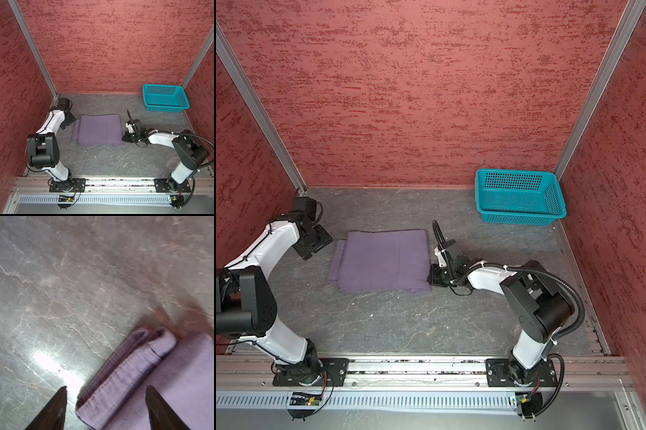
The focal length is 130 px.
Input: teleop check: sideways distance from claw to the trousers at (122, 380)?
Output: Right: 2.5 centimeters
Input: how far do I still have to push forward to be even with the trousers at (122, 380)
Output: Around 6.5 centimeters
